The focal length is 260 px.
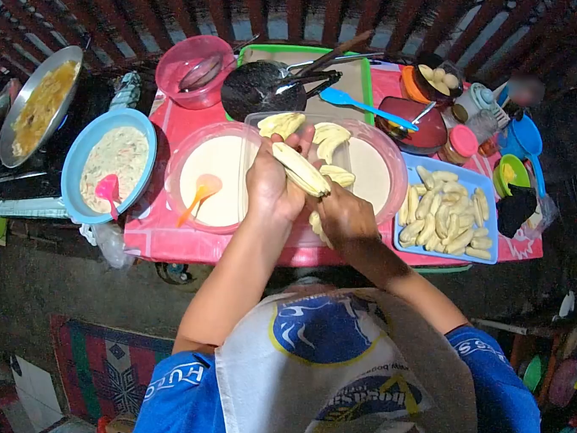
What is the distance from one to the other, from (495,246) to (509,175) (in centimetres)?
25.6

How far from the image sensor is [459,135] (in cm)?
53.0

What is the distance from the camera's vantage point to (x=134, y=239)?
542mm

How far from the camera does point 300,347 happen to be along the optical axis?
0.216m

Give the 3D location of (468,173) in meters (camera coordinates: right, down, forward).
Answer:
(0.502, -0.120, 0.598)

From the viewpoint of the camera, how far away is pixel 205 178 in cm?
54.5

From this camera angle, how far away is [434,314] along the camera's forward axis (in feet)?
0.966

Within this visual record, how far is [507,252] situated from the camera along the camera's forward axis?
564 mm

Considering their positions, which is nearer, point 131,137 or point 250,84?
point 131,137

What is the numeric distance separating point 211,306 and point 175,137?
50.6 centimetres

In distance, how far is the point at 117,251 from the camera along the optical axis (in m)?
0.568

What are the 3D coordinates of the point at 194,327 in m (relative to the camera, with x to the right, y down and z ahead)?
(-0.118, 0.140, 0.292)

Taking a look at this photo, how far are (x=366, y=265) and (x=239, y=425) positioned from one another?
0.760 feet

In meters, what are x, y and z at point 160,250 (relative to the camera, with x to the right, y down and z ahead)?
(-0.299, 0.080, 0.560)

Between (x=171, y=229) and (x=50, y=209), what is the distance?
0.502 meters

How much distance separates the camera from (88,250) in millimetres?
1250

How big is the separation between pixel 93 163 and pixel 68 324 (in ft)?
4.716

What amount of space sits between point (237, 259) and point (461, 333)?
309 mm

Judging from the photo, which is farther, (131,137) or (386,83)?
(386,83)

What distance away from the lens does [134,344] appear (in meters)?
1.224
